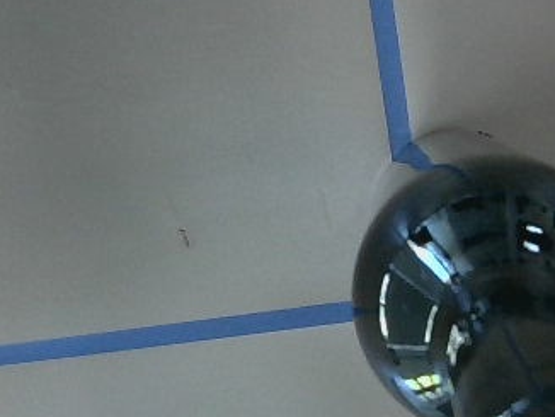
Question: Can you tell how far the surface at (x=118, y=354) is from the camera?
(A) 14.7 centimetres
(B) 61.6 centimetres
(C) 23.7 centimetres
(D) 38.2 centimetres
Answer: D

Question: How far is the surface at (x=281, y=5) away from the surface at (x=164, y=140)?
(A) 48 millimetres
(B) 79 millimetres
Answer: B

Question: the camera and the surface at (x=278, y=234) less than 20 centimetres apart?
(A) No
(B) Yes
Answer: A

